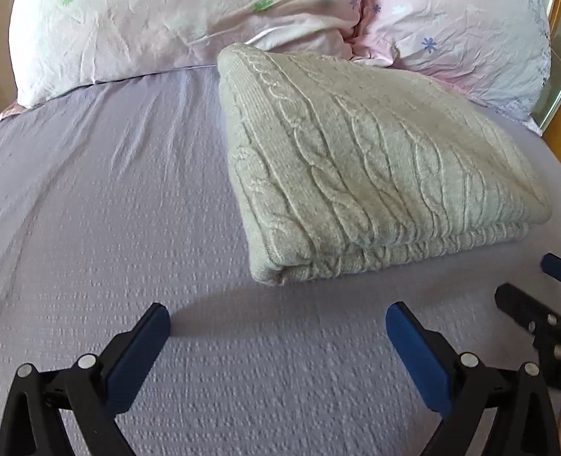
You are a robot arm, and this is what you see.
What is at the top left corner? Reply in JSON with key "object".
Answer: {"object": "white pillow"}
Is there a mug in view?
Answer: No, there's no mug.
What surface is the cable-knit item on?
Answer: It is on a bed covered with a greyish-purple sheet.
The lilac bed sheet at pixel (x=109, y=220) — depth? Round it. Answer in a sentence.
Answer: The depth is 13 cm.
